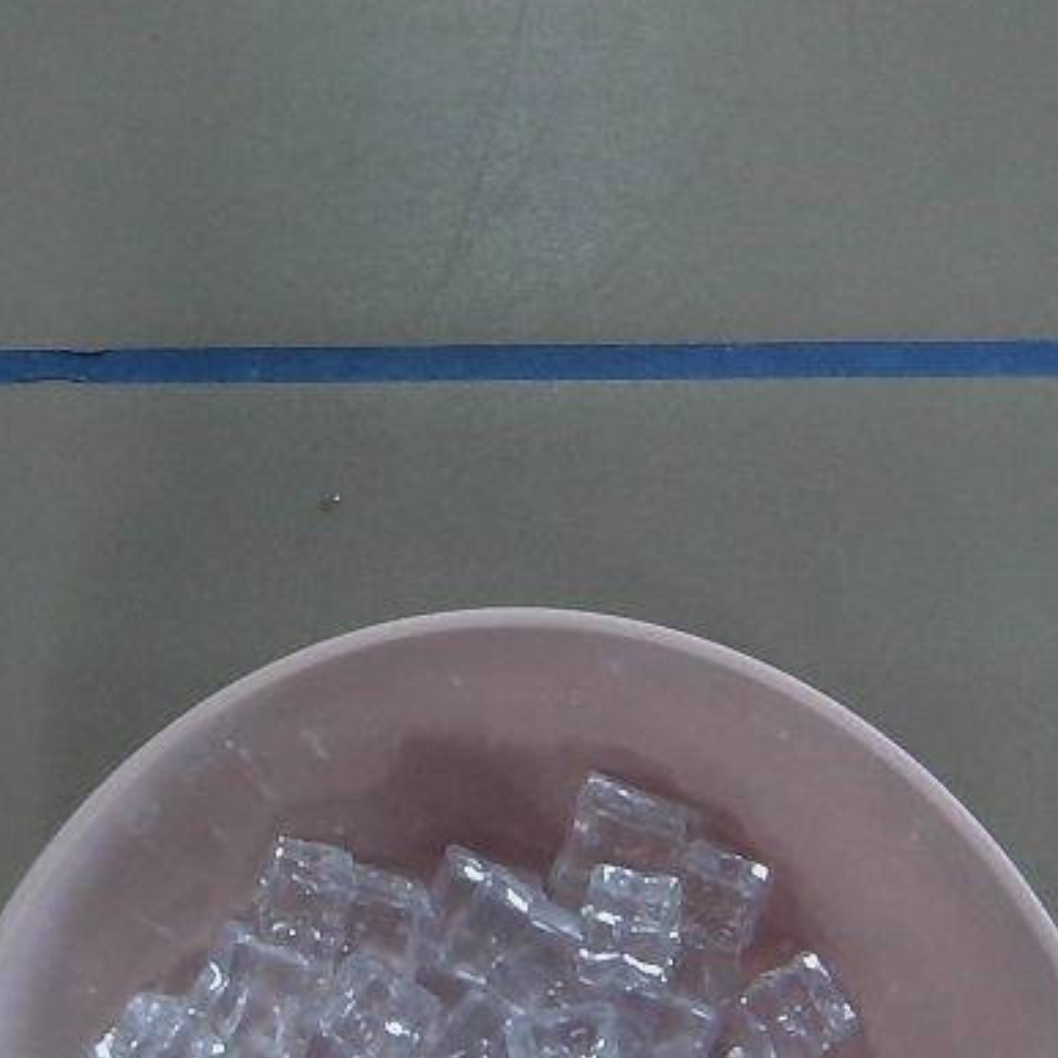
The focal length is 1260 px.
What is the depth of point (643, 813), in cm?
28.3
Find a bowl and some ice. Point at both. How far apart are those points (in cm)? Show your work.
Bowl: pixel (400, 739), depth ≈ 27.0 cm
Ice: pixel (630, 829), depth ≈ 28.2 cm
Difference across the image ≈ 5.5 cm
Depth difference = 28.2 - 27.0 = 1.2 cm
Total distance = √(difference across the image² + depth difference²) = √(5.5² + 1.2²) = 5.6 cm
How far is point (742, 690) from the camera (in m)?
0.23
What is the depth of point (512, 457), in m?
0.34
